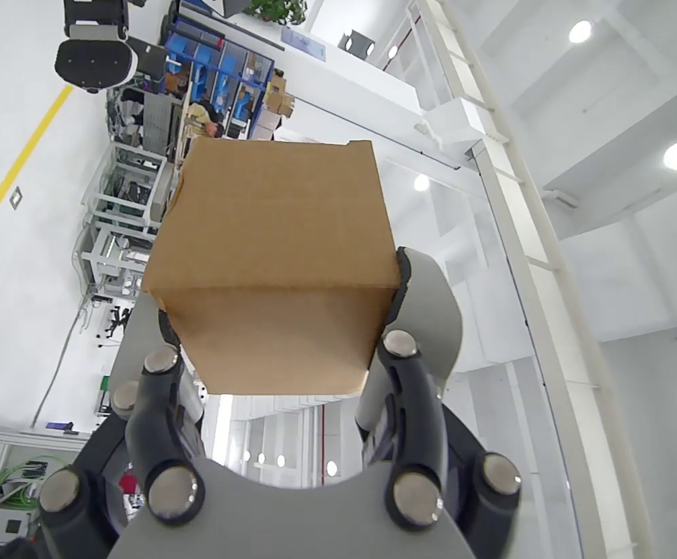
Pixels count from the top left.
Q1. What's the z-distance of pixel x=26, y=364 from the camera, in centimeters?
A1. 245.3 cm

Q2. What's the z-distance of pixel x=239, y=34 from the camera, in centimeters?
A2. 385.0 cm

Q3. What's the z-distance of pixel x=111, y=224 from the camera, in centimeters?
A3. 339.4 cm

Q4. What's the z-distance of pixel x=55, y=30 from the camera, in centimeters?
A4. 167.3 cm

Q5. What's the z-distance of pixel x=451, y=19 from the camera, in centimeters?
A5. 566.9 cm

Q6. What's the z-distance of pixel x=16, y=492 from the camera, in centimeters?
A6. 191.3 cm

